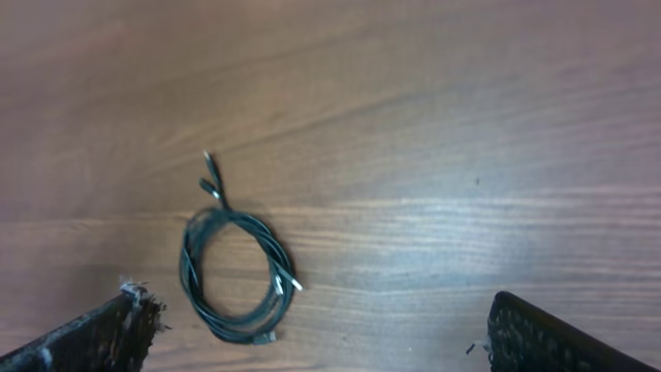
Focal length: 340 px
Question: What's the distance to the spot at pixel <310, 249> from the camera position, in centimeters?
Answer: About 37 cm

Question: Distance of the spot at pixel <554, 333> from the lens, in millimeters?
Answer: About 71 mm

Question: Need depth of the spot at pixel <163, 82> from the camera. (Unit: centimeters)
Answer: About 52 cm

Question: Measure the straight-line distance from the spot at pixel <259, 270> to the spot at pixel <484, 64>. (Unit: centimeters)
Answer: About 33 cm

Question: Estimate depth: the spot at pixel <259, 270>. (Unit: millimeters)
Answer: About 386 mm

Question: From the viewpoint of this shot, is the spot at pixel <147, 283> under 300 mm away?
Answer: No

